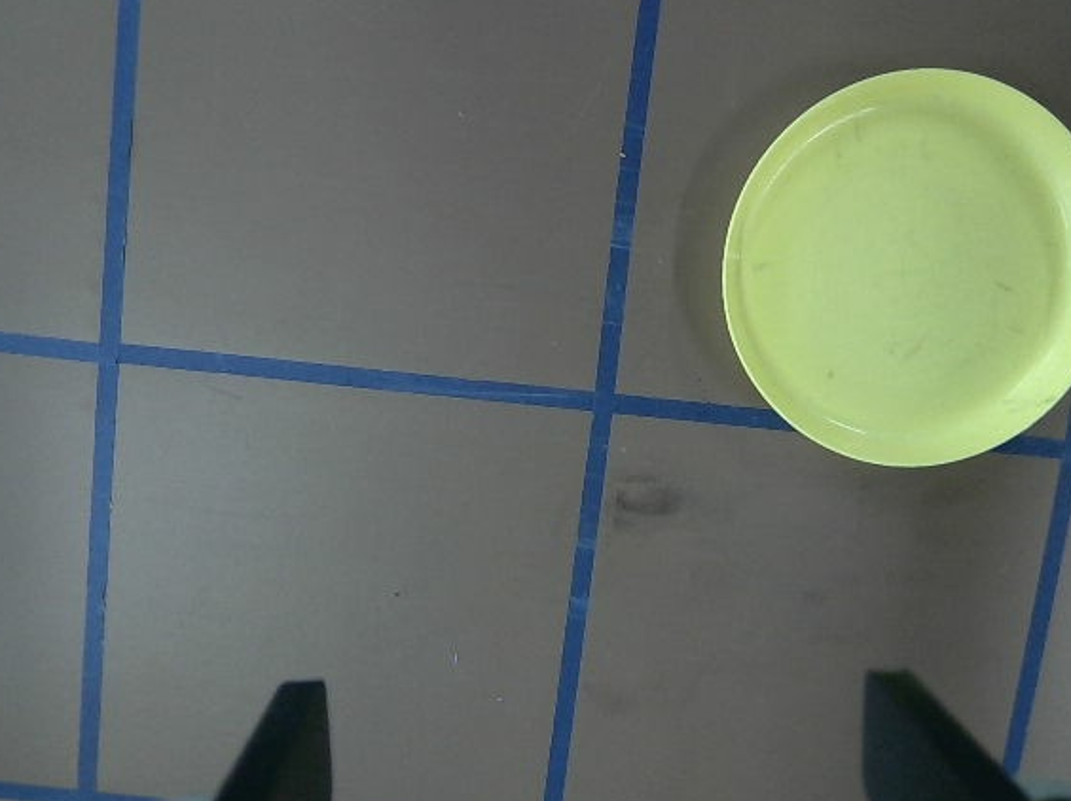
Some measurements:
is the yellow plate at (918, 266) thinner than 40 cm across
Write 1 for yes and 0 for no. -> 1
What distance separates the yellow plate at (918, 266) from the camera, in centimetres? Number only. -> 42.3
